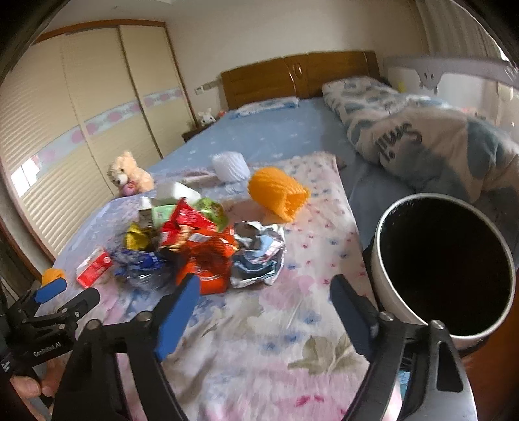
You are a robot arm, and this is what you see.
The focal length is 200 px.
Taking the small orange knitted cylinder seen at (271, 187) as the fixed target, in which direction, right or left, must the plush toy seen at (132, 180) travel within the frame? right
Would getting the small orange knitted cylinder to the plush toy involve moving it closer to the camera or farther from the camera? farther
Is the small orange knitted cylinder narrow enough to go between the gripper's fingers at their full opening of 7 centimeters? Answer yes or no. yes
